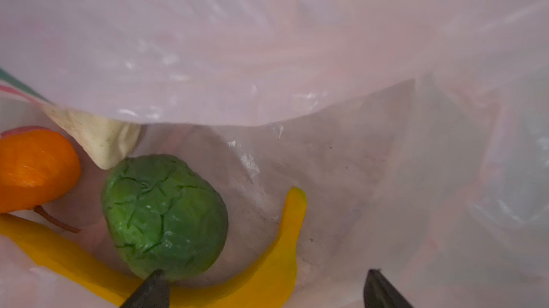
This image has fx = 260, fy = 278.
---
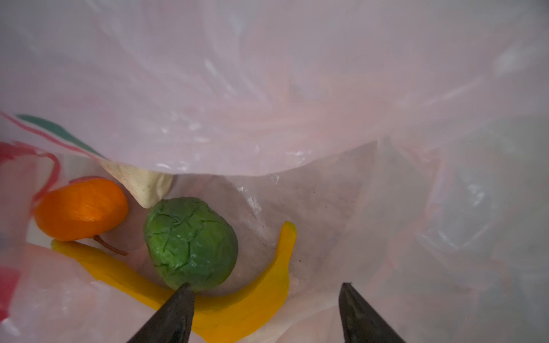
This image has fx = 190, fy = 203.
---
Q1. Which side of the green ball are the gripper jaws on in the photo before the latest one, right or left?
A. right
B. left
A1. A. right

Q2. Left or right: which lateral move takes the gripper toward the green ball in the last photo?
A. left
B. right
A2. A. left

